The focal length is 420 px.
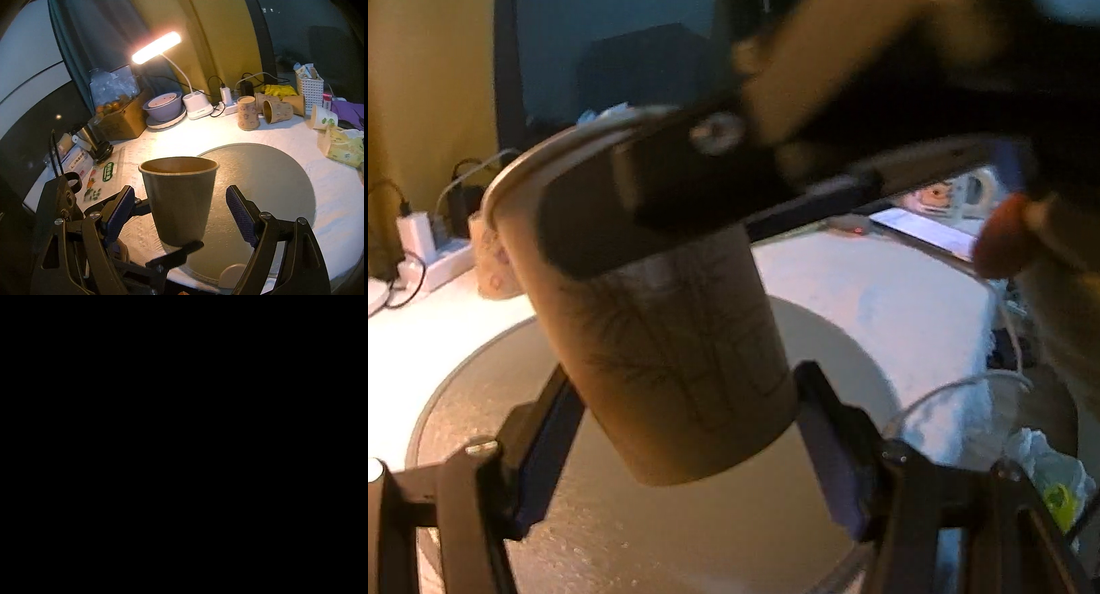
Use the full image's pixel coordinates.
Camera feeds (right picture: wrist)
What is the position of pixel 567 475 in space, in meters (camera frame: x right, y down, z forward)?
(-0.086, 0.097, 0.193)

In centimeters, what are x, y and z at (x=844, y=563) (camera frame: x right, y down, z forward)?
(5.3, 11.9, 15.1)

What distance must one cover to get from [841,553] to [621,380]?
14.1 cm

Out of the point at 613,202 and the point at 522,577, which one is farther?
the point at 522,577

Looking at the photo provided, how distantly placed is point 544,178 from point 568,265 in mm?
26

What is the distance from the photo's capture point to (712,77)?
3.631 ft

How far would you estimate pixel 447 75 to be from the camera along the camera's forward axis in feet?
1.23

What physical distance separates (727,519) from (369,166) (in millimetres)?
548

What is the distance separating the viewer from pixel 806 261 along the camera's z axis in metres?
0.43

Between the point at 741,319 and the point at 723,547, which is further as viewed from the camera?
the point at 723,547

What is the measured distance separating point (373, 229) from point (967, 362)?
64.7cm

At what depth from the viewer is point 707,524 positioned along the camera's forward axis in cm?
17.1

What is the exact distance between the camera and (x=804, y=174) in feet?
0.15

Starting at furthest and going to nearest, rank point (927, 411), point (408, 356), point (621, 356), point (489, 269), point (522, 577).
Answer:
1. point (489, 269)
2. point (408, 356)
3. point (927, 411)
4. point (522, 577)
5. point (621, 356)

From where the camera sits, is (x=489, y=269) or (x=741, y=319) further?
(x=489, y=269)

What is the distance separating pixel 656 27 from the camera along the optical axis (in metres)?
0.85

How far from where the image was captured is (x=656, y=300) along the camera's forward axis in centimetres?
8.4

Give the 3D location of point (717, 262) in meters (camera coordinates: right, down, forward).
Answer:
(-0.004, -0.008, 0.089)

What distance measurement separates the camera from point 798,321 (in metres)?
0.32

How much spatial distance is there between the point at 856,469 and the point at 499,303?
1.278 feet

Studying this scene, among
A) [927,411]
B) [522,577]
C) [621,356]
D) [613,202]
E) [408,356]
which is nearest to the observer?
[613,202]

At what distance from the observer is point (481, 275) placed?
1.211 ft

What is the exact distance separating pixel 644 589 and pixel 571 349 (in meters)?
0.12
